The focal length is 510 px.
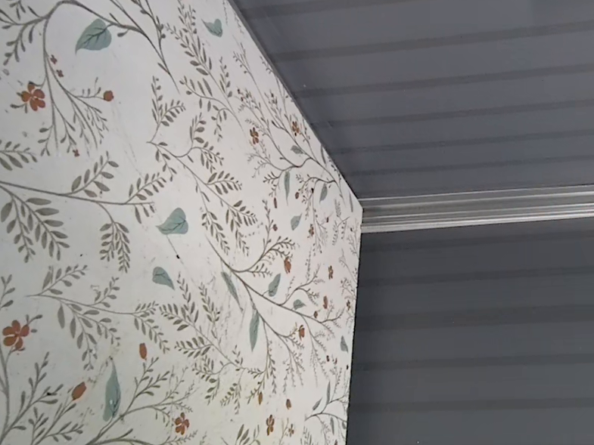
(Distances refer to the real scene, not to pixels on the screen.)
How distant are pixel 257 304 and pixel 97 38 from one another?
0.772 feet

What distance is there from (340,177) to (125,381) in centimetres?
42.7

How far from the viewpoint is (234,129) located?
1.609ft

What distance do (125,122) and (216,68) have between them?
0.400 feet

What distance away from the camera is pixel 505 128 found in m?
0.618

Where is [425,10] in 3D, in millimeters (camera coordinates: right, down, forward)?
(127, -194, 498)

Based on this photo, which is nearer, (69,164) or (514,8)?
(69,164)

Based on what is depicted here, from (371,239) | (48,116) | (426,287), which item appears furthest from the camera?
(371,239)

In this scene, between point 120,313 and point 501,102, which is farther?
point 501,102

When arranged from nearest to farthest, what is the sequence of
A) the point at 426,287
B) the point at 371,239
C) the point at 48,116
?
the point at 48,116, the point at 426,287, the point at 371,239

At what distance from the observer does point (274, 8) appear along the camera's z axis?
0.544 m

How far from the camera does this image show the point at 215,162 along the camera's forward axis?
0.460 metres

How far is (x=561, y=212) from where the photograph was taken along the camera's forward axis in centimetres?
70.0

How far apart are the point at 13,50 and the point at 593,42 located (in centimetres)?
47.4

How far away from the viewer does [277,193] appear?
0.553 meters

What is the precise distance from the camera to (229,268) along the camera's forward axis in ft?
1.530

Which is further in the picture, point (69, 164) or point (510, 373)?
point (510, 373)

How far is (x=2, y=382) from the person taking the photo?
29.0cm

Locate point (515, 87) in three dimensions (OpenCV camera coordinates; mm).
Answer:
(249, -148, 553)

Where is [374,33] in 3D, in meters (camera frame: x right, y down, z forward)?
(0.083, -0.181, 0.539)

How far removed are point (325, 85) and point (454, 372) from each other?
39.8 centimetres

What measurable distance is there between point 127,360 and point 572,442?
21.05 inches

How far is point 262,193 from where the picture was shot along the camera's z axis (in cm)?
52.5
